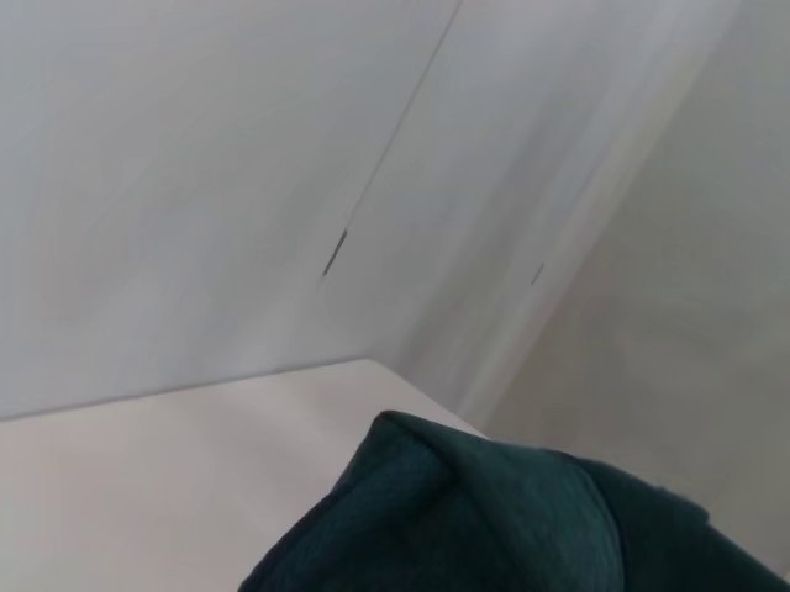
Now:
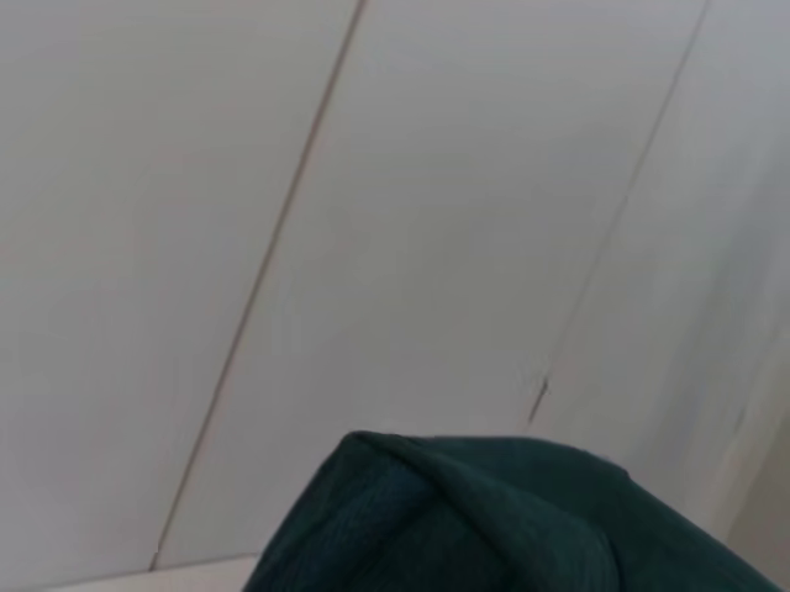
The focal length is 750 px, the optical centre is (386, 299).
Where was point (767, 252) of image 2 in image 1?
[586, 109]
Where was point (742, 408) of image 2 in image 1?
[540, 263]
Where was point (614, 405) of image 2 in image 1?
[417, 258]
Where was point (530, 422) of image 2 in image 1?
[324, 274]
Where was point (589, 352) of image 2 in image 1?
[395, 202]
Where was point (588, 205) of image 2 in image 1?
[406, 31]
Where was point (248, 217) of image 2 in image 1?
out of view
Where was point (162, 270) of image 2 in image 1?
out of view
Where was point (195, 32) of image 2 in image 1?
out of view
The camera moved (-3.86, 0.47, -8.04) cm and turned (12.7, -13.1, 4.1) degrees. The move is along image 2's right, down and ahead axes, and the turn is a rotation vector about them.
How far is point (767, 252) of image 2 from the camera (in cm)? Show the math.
Same point in image 1: (586, 109)
Lens distortion: small
Without the rotation = (586, 109) rotated by (-12.7, 13.1, -4.1) degrees = (765, 250)
Disparity in x = 765 - 767 = -2 px, too small to triangulate
Depth by eye ≈ 105.3 cm
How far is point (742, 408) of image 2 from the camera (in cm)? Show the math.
Same point in image 1: (540, 263)
Lens distortion: small
Without the rotation = (540, 263) rotated by (-12.7, 13.1, -4.1) degrees = (738, 416)
Disparity in y = 416 - 408 = 8 px, too small to triangulate
Depth by eye ≈ 129.4 cm
